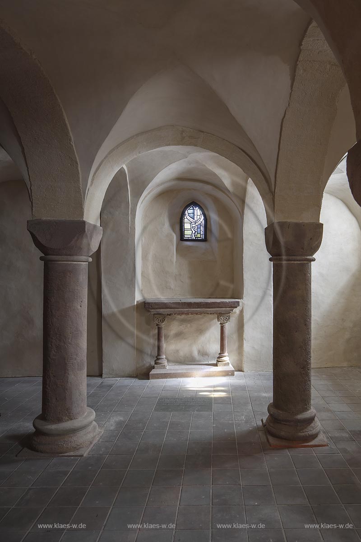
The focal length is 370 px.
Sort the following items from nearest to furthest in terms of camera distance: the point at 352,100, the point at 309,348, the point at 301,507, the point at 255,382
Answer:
the point at 352,100, the point at 301,507, the point at 309,348, the point at 255,382

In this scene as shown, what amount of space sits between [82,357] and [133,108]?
2768mm

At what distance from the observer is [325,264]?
7.84 m

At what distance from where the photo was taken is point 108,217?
280 inches

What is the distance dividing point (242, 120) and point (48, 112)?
201 cm

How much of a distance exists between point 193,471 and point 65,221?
2808 millimetres

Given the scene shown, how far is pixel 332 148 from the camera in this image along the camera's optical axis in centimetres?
406

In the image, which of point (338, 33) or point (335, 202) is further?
point (335, 202)

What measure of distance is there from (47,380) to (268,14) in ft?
13.0

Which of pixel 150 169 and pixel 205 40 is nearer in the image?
pixel 205 40

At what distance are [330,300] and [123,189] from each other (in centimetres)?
487

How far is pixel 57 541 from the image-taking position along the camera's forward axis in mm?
2582

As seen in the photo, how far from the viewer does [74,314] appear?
13.2 ft

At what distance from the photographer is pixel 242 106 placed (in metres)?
3.83

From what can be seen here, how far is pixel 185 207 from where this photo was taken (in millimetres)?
8297

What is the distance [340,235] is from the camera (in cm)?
787

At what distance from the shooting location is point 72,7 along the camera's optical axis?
9.41 feet

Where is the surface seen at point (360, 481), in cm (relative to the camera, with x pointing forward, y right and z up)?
(327, 160, -187)

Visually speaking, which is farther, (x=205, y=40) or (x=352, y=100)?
(x=205, y=40)

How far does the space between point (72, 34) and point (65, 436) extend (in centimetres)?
383

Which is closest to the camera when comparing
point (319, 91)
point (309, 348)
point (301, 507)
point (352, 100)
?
point (352, 100)

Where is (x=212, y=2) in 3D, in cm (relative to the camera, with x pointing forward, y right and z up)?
(279, 24, 204)

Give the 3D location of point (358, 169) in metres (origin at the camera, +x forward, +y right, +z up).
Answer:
(1.41, 0.68, 0.39)
